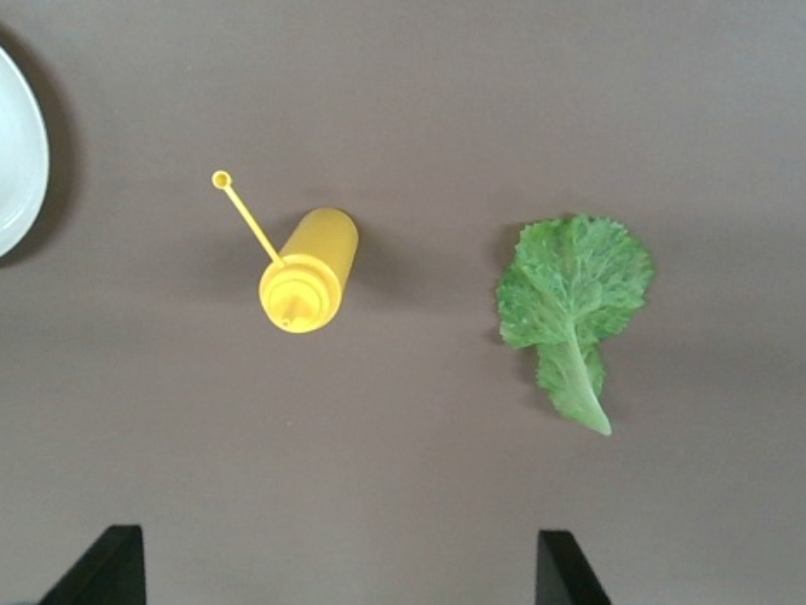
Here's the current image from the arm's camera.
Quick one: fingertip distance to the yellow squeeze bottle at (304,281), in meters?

It measures 0.226m.

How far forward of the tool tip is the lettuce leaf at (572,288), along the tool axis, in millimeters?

Around 346mm forward.

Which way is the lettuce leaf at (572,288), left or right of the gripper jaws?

Right for the lettuce leaf at (572,288).

